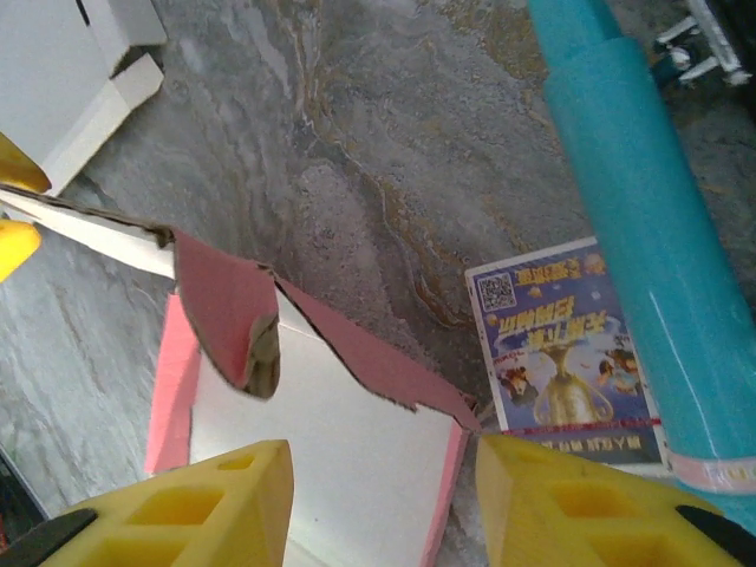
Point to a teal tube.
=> (626, 213)
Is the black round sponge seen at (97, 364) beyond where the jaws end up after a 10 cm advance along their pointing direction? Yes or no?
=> not in frame
